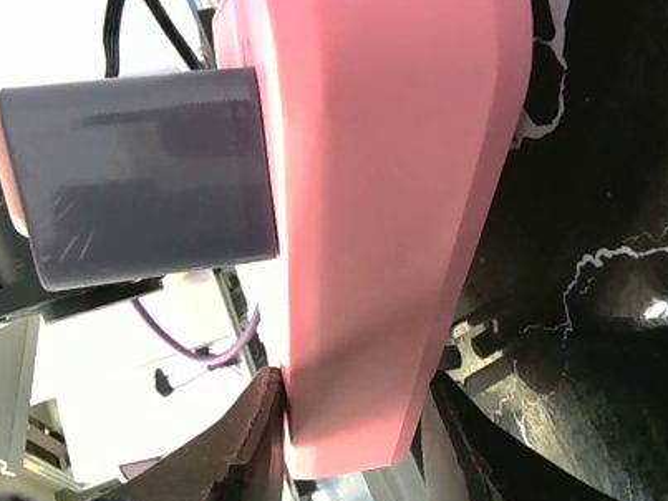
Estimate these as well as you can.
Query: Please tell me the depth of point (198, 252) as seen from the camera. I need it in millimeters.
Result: about 96 mm
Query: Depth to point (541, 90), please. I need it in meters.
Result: about 0.100 m
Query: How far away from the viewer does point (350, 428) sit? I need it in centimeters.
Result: about 13.5 cm
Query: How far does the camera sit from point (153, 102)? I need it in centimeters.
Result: about 9.4 cm
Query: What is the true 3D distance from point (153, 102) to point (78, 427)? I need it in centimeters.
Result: about 335.2 cm
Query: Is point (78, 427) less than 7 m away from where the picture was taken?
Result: yes
